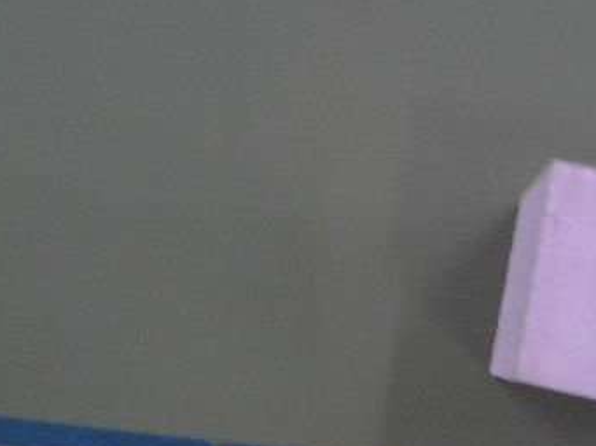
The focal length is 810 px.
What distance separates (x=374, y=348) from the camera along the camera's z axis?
29.9 centimetres

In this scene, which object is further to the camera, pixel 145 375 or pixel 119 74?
pixel 119 74

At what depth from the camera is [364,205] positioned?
1.014ft

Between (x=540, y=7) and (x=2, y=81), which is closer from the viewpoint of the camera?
(x=540, y=7)

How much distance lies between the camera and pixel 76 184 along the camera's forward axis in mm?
326

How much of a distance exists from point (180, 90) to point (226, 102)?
0.060 feet

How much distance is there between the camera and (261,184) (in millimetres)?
316

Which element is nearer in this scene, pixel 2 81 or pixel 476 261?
pixel 476 261

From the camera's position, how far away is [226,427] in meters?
0.301

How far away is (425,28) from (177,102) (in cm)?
10.0

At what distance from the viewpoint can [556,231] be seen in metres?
0.233

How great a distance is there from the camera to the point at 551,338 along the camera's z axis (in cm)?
22.9

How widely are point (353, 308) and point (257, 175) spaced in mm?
63

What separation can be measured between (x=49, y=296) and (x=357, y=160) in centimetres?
12.7

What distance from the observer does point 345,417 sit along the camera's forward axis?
29.5 cm

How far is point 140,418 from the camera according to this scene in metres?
0.306

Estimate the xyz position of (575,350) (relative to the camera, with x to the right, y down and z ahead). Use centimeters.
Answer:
(8.0, 3.7, 22.6)

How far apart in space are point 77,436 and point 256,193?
4.38 inches

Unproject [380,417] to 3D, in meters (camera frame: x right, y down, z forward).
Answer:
(0.030, 0.071, 0.294)

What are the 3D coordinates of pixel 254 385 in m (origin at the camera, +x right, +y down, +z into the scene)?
(-0.016, 0.060, 0.302)
